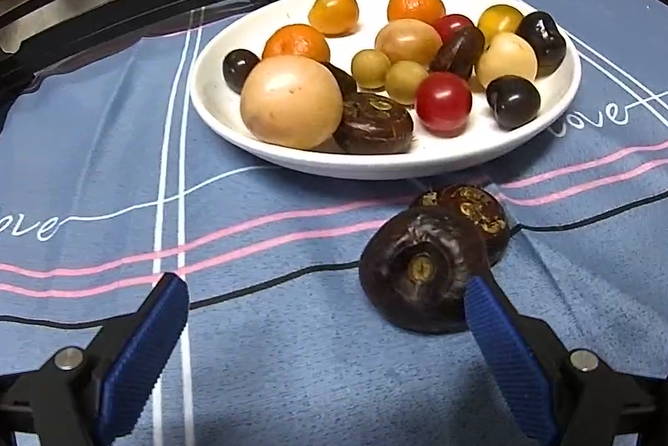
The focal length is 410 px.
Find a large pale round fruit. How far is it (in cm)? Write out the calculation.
Location: (291, 101)
Edges: (240, 90), (342, 110)
Apparent size = √((342 − 240)² + (110 − 90)²) = 104 px
True size ≈ 4.6 cm
Depth = focal length × true size ÷ apparent size = 410 × 4.6 ÷ 104 = 18.1 cm
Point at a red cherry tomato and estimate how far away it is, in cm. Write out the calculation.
Location: (445, 102)
Edges: (441, 137), (445, 71)
Apparent size = √((445 − 441)² + (137 − 71)²) = 66 px
True size ≈ 3.5 cm
Depth = focal length × true size ÷ apparent size = 410 × 3.5 ÷ 66 = 21.7 cm
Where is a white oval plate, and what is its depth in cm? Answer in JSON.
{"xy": [567, 91], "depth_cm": 18.2}
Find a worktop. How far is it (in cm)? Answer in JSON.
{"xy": [259, 409], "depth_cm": 12.6}
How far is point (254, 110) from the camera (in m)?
0.17
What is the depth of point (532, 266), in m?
0.15
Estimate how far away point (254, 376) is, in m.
0.14
